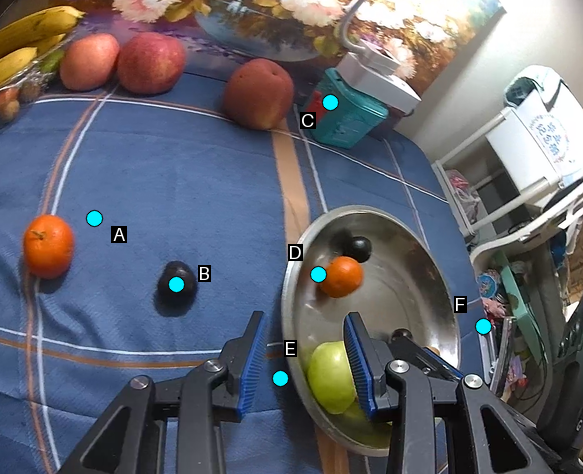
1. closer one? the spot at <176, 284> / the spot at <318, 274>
the spot at <176, 284>
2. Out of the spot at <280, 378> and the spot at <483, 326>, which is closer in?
the spot at <280, 378>
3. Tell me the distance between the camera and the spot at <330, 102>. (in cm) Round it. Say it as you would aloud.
twenty-eight centimetres
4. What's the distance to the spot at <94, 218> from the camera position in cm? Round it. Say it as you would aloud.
fourteen centimetres
